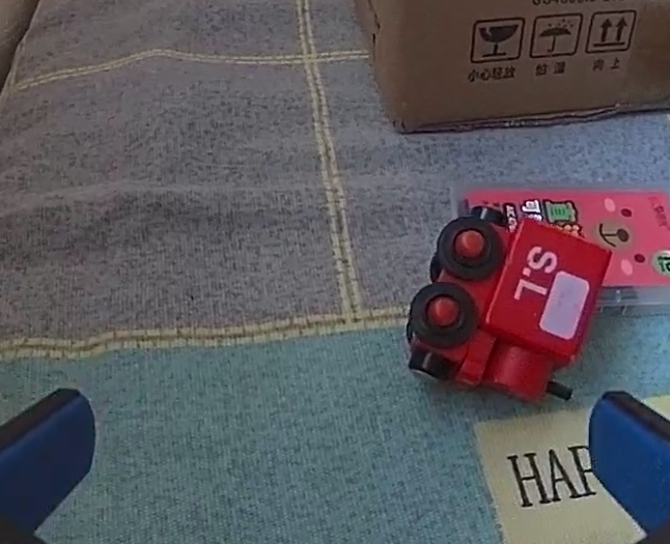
Relative to the camera, the point at (603, 181) is deeper than the red toy train at (506, 312) by 0.079 metres.
The distance between the lens and the point at (470, 236) is 0.217 metres.
The estimated depth of the point at (230, 87) from the camera is 0.323 metres.
